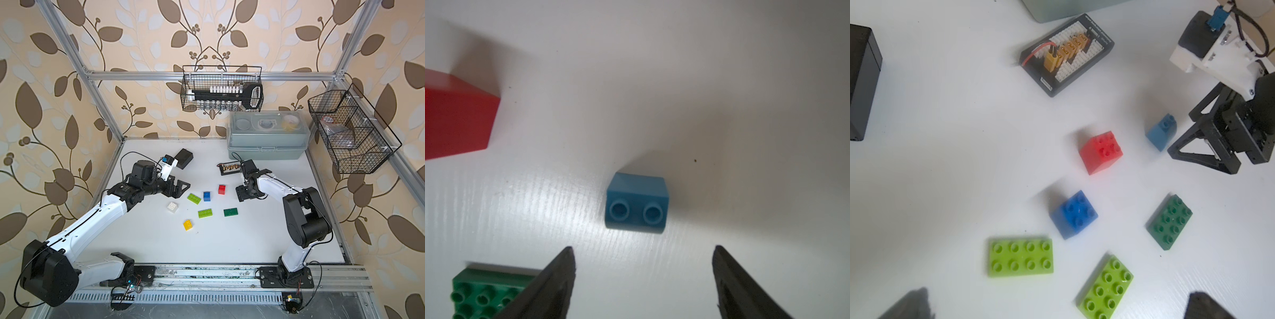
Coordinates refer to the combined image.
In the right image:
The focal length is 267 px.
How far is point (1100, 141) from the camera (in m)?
0.306
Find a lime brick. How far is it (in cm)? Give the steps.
Pixel: (1020, 256)
Opposite edges: (987, 258), (1052, 255)
Size in the image = sqrt((1052 - 987)^2 + (258 - 255)^2) = 65 px
Physical size ≈ 6.4 cm
Distance from the camera = focal length * physical size / size in the image = 267 * 6.4 / 65 = 26.3 cm
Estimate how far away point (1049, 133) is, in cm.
33.4
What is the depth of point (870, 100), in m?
0.277
